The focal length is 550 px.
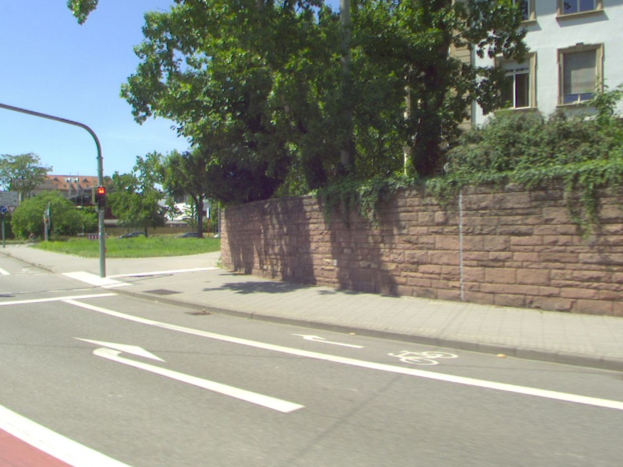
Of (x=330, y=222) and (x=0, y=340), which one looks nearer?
(x=0, y=340)

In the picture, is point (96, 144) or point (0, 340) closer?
point (0, 340)

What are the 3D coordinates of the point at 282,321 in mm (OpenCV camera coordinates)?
(-545, 1551, 10142)

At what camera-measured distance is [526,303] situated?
1034 centimetres

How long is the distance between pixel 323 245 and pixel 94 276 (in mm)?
9686

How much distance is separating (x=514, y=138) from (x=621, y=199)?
8.03ft

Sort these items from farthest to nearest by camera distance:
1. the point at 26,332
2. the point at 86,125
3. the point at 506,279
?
the point at 86,125
the point at 506,279
the point at 26,332

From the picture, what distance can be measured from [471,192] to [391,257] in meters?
2.36

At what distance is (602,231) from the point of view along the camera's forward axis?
9481 mm

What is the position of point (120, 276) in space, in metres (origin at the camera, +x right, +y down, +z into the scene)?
(-6.88, 1.48, 19.60)

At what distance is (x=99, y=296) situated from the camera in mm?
13967

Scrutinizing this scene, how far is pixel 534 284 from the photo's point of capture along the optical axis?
10.2 metres

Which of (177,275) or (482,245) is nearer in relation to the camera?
(482,245)

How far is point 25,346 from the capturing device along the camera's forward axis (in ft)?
25.3

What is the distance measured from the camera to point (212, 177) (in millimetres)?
18823

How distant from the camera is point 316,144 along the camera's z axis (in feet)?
46.6

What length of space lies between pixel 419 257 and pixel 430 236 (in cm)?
47

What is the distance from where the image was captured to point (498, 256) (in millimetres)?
10668

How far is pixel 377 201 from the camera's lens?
497 inches

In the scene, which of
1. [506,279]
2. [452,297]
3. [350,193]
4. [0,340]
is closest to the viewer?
[0,340]

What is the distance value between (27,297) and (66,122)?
7.26m

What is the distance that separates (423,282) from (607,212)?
12.4 feet

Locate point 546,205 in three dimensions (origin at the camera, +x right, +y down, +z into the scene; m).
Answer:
(4.16, -0.47, 10.06)
